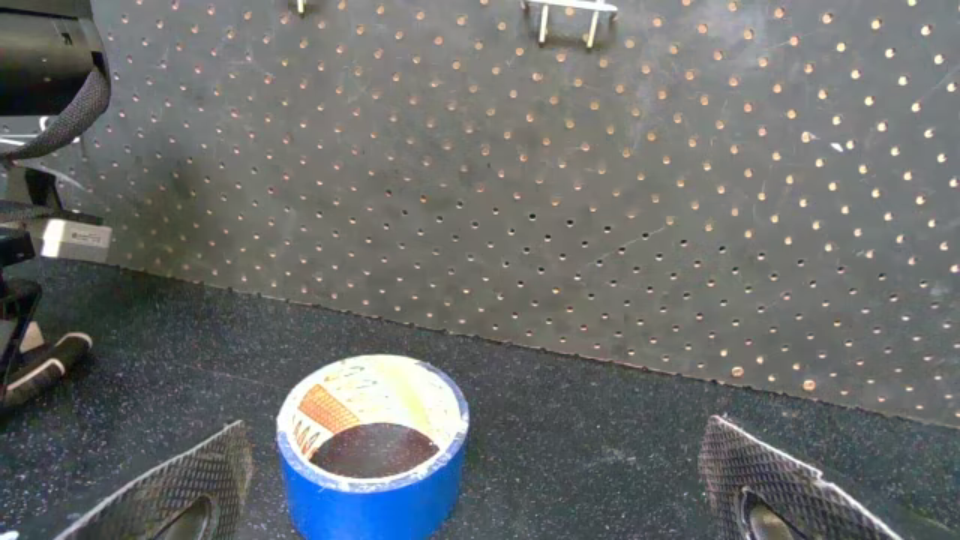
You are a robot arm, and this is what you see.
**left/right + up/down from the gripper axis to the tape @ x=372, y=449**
You'd move 6 cm left and 14 cm down.

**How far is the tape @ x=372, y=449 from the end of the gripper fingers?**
Around 20 cm, I'd say.

